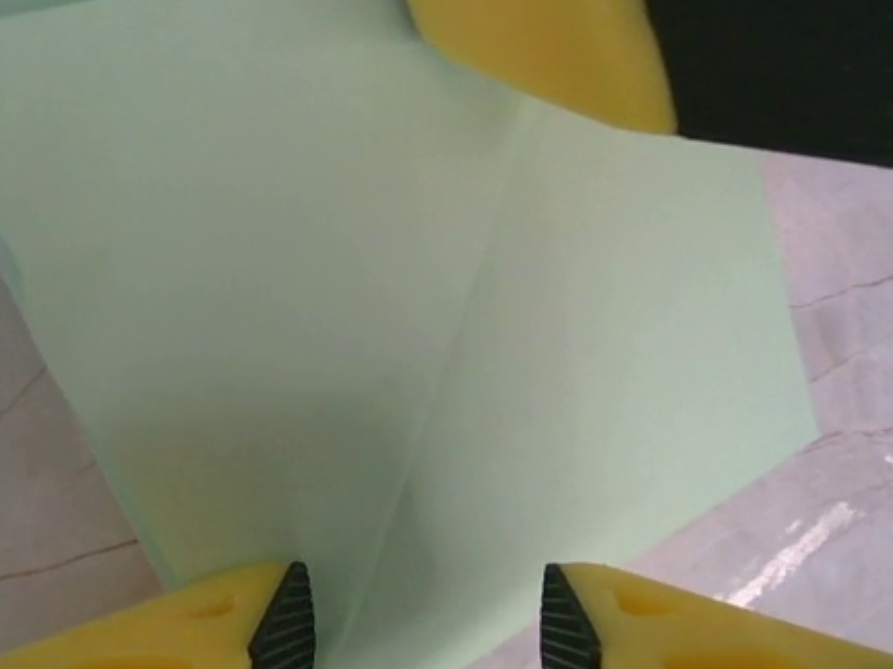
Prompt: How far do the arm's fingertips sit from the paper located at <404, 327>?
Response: 32 millimeters

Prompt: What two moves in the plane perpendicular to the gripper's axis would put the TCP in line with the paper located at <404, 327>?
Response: left 2 millimeters, up 26 millimeters

